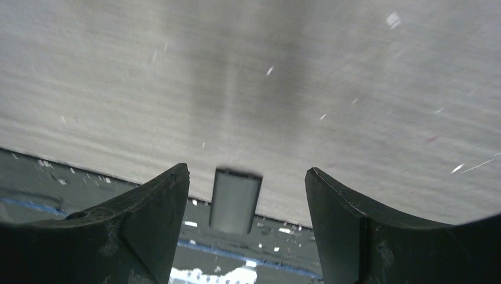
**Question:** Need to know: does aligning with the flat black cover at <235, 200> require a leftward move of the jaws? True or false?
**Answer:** True.

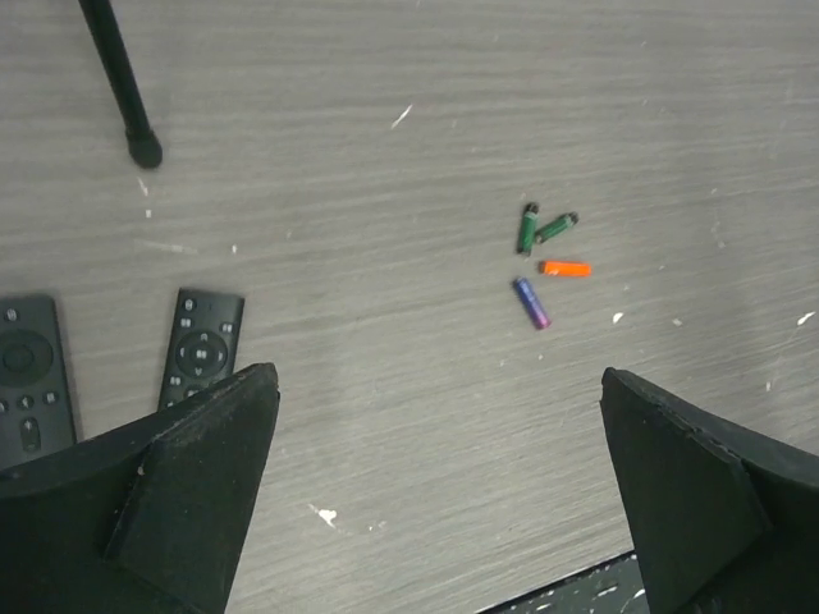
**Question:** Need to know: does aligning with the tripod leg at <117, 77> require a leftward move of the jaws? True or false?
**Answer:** True.

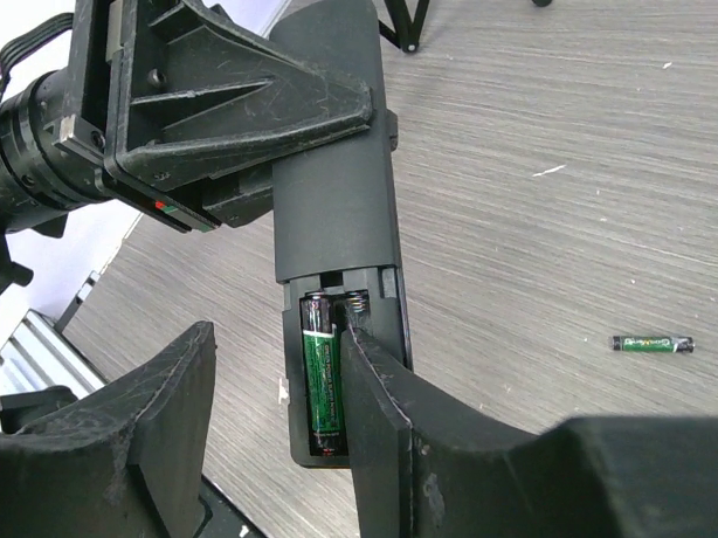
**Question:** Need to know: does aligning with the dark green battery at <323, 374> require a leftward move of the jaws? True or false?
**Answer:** False.

